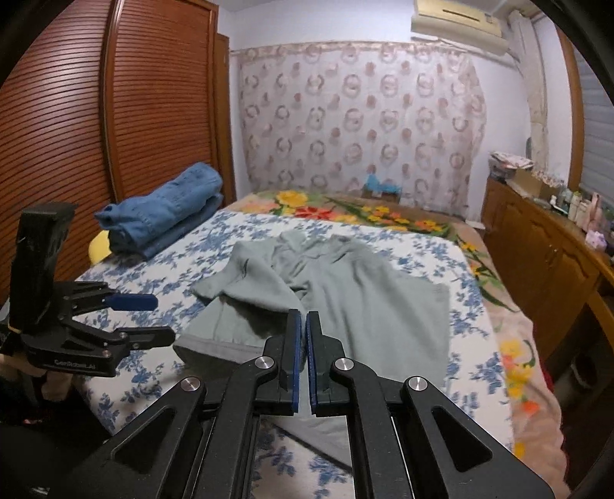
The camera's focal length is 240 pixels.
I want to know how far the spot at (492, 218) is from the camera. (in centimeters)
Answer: Around 155.1 centimeters
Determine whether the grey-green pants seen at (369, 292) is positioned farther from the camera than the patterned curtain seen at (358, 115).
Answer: No
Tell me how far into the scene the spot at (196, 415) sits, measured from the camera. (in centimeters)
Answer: Around 5.1 centimeters
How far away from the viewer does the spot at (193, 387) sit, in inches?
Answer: Around 2.3 inches
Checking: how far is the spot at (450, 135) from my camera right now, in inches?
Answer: Around 61.5 inches
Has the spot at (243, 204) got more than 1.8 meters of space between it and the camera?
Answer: No
